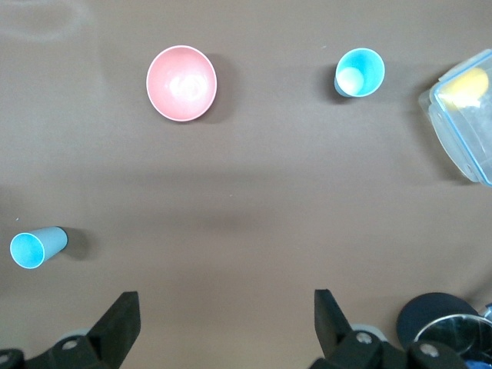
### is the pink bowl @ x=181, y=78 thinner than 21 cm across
yes

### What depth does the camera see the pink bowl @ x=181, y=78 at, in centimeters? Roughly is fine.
59 cm

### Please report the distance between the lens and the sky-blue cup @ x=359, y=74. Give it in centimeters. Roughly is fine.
56 cm

